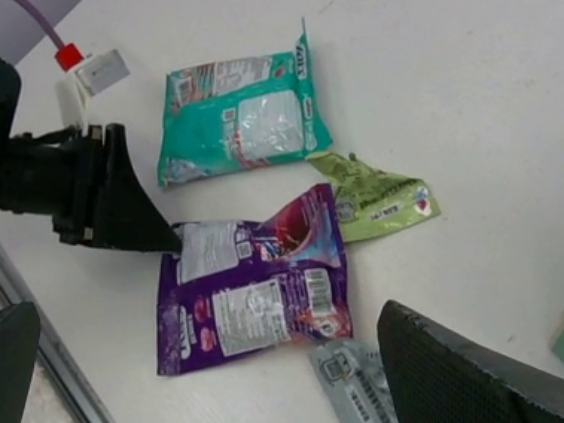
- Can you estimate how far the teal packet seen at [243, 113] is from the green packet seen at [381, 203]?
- about 5.9 inches
